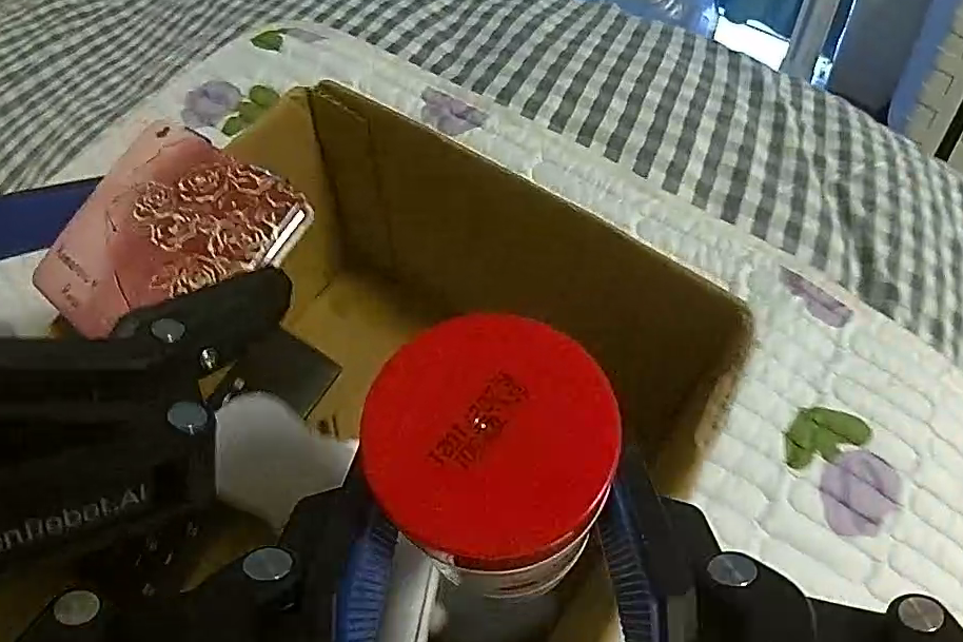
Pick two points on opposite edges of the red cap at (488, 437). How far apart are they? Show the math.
Actual size ~ 3.6 cm
Edge pixels: (445, 554), (533, 320)
Size in the image = sqrt((533 - 445)**2 + (554 - 320)**2) = 250 px
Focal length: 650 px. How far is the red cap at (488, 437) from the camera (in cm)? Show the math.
Depth = focal length * actual size / size in the image = 650 * 3.6 / 250 = 9.4 cm
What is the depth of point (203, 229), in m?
0.16
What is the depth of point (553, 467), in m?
0.09
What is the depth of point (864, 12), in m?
1.65
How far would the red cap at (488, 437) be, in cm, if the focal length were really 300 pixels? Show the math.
Depth = focal length * actual size / size in the image = 300 * 3.6 / 250 = 4.3 cm
